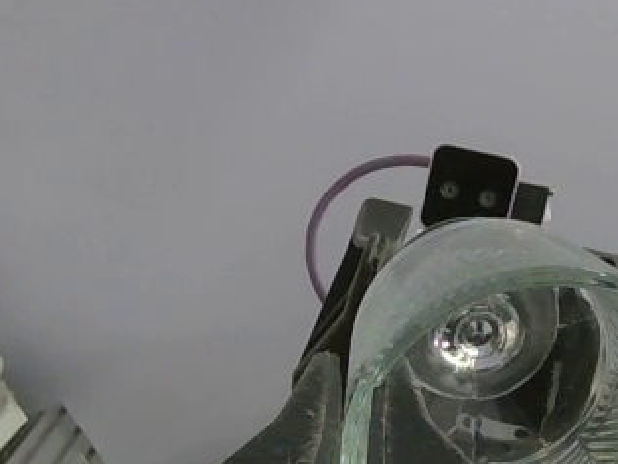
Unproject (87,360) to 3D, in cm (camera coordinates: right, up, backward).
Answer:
(-24.1, -14.2, -87.6)

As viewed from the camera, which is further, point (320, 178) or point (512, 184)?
point (320, 178)

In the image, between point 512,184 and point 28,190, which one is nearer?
point 512,184

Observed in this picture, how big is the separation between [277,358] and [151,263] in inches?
6.66

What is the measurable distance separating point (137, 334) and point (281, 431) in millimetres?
786

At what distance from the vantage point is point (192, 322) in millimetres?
854

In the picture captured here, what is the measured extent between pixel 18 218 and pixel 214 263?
0.203 meters

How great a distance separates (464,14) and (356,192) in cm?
20.3

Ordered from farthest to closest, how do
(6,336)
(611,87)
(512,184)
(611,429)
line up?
(6,336), (611,87), (512,184), (611,429)

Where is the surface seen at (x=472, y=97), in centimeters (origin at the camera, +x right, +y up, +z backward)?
(16.2, 13.2, -75.6)

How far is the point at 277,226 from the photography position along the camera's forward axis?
2.669 feet

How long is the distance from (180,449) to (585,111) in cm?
58.1

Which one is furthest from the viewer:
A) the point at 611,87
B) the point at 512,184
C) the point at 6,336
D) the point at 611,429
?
the point at 6,336

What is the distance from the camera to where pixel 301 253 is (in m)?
0.820

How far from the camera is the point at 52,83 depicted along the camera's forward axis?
793 mm

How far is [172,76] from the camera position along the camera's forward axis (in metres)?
0.781

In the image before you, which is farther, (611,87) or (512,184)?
(611,87)

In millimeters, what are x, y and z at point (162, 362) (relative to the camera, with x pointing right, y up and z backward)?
(-159, -145, -871)

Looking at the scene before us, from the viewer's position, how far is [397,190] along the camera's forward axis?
791 mm

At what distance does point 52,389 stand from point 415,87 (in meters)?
0.518

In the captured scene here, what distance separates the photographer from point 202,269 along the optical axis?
83.5cm

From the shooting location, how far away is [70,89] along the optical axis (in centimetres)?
79.3

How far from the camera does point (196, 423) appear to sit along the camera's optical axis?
0.891 meters
